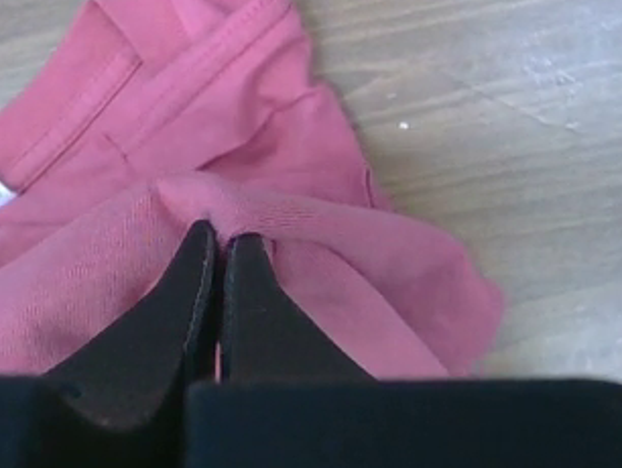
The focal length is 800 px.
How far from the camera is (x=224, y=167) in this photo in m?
0.277

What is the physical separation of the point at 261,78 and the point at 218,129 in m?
0.023

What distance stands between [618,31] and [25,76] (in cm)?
21.1

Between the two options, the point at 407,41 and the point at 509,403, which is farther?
the point at 407,41

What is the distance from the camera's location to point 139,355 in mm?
87

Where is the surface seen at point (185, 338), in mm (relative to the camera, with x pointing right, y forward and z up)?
(-14, 93, -12)

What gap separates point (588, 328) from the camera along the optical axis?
11.04 inches

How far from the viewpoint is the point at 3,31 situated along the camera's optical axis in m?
0.288

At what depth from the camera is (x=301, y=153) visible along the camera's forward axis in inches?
10.71

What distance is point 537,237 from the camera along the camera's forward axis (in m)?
0.278

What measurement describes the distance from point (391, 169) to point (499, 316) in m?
0.061

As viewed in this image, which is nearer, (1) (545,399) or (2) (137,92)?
(1) (545,399)

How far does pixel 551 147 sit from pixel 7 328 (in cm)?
18.8

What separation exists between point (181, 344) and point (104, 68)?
0.685ft

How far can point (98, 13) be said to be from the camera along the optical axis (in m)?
0.276

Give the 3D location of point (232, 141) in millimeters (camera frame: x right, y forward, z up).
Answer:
(-27, 269, 32)

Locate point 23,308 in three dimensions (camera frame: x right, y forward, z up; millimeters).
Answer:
(-57, 158, -15)

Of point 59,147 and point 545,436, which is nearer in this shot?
point 545,436

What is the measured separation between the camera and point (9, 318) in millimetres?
159

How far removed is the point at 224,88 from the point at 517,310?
4.93 inches

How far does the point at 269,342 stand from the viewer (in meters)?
0.092
